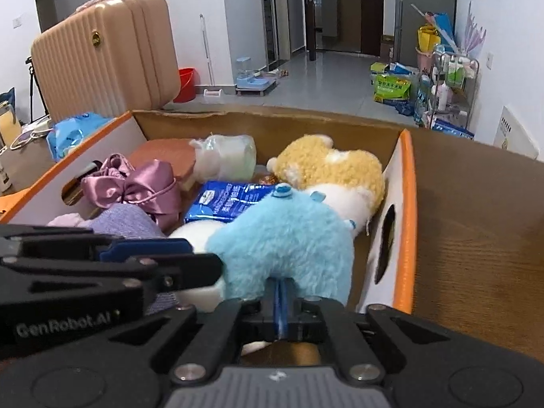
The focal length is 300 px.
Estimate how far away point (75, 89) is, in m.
0.412
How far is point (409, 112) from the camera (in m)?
2.193
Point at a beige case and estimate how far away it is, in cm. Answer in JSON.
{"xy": [108, 60], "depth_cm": 35.4}
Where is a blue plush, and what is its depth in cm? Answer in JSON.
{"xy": [290, 235], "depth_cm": 14.5}
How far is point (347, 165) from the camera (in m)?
0.224
